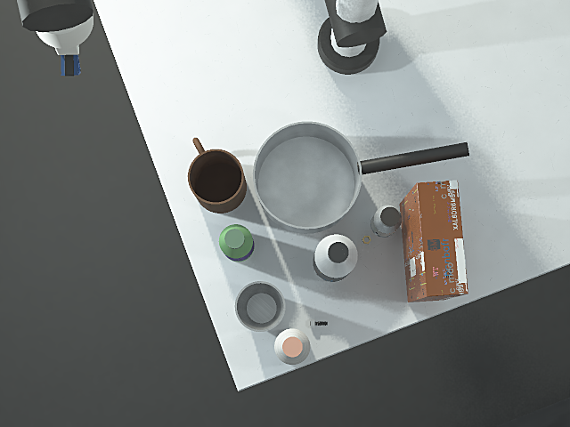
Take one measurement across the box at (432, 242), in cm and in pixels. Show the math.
Physical size ≈ 17.0 cm
Opposite edges: (427, 182), (438, 300)
Apparent size = √((438 - 427)² + (300 - 182)²) = 119 px
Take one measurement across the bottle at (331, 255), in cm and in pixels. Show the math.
Physical size ≈ 6.2 cm
Opposite edges: (319, 243), (349, 272)
Apparent size = √((349 - 319)² + (272 - 243)²) = 42 px
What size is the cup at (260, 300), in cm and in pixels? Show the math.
Physical size ≈ 7.8 cm
Opposite edges: (260, 281), (260, 331)
Apparent size = 331 - 281 = 50 px
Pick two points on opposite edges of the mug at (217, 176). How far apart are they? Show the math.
Physical size ≈ 10.1 cm
Opposite edges: (213, 211), (221, 150)
Apparent size = √((221 - 213)² + (211 - 150)²) = 62 px
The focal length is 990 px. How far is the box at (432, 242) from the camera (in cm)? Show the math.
Depth = focal length · physical size / apparent size = 990 · 17.0 / 119 = 141.4 cm
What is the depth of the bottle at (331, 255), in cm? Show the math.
Depth = focal length · physical size / apparent size = 990 · 6.2 / 42 = 146.1 cm
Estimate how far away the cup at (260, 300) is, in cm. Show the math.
Depth = focal length · physical size / apparent size = 990 · 7.8 / 50 = 154.4 cm
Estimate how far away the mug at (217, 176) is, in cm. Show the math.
Depth = focal length · physical size / apparent size = 990 · 10.1 / 62 = 161.3 cm
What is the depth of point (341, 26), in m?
1.47
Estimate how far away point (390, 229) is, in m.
1.55
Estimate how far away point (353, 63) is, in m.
1.63
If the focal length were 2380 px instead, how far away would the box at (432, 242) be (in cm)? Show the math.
Depth = focal length · physical size / apparent size = 2380 · 17.0 / 119 = 340.0 cm
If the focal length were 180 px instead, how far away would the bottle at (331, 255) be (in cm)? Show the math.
Depth = focal length · physical size / apparent size = 180 · 6.2 / 42 = 26.6 cm
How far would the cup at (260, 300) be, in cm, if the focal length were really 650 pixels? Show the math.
Depth = focal length · physical size / apparent size = 650 · 7.8 / 50 = 101.4 cm
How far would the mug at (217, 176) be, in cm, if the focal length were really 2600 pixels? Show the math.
Depth = focal length · physical size / apparent size = 2600 · 10.1 / 62 = 423.5 cm
